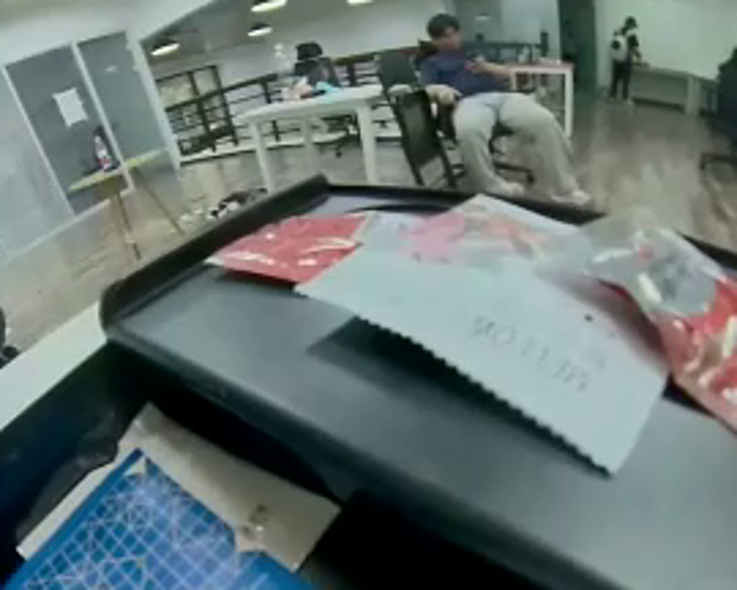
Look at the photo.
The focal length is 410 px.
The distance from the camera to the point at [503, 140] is 2.648 meters.
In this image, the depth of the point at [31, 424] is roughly 0.115 meters.
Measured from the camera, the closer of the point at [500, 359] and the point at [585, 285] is the point at [500, 359].
